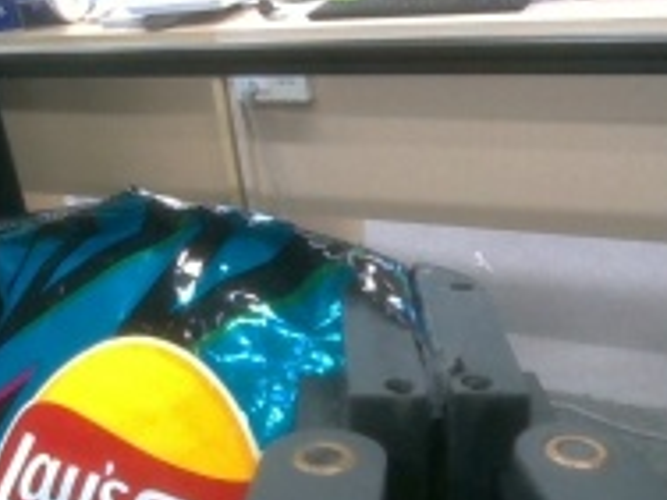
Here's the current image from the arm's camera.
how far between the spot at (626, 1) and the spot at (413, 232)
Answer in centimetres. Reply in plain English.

distance from the spot at (626, 1) to the spot at (413, 232) is roughly 105.8 centimetres

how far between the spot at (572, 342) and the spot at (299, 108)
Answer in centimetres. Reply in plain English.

distance from the spot at (572, 342) to the spot at (299, 108) is roughly 80.8 centimetres

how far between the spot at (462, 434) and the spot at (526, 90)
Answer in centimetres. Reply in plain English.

distance from the spot at (462, 434) to the spot at (526, 90) is roughly 140.2 centimetres

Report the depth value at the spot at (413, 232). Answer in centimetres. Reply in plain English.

The z-distance from the camera to the spot at (413, 232) is 234.5 centimetres.

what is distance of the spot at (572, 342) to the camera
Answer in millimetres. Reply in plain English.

In camera coordinates, the spot at (572, 342) has a depth of 1751 millimetres.

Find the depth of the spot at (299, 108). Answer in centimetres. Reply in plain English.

The spot at (299, 108) lies at roughly 160.4 centimetres from the camera.

